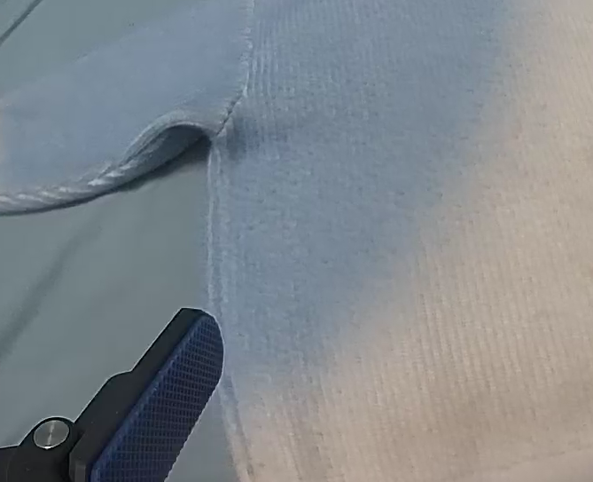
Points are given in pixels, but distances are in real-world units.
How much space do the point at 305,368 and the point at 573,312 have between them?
0.689ft

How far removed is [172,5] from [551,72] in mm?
506

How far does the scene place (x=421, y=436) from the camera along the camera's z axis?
370 mm

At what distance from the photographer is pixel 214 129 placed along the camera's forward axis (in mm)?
522

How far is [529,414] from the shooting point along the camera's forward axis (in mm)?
350

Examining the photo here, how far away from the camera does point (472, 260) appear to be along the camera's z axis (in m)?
0.41

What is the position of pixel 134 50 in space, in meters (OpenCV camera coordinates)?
(-0.225, -0.235, 0.667)

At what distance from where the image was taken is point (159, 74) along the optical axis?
62.8cm

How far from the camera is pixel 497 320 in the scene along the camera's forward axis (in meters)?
0.39

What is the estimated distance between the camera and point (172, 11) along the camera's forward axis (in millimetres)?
677

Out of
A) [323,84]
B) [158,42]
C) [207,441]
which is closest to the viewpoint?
[207,441]

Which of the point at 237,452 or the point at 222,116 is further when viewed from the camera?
the point at 222,116

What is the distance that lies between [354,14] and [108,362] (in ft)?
1.44

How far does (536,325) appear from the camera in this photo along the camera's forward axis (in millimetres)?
374

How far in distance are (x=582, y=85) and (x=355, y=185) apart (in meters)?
0.23

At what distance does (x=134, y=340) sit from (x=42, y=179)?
259 millimetres

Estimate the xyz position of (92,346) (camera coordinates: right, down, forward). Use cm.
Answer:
(-20.3, 10.6, 50.0)

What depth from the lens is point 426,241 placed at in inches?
16.94

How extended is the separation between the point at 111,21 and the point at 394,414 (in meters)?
0.65

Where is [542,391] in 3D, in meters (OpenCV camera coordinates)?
(0.168, 0.115, 0.353)

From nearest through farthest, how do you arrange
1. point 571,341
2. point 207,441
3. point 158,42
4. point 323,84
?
point 571,341, point 207,441, point 323,84, point 158,42
